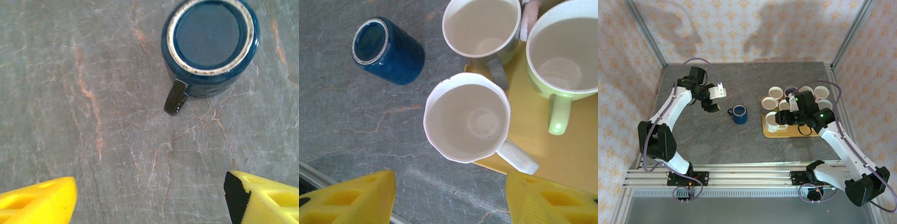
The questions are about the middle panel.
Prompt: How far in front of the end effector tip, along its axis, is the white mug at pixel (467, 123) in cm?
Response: 16.3

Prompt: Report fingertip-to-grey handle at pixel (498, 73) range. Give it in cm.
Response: 13.1

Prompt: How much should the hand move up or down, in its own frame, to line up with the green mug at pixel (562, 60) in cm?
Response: up by 2.7

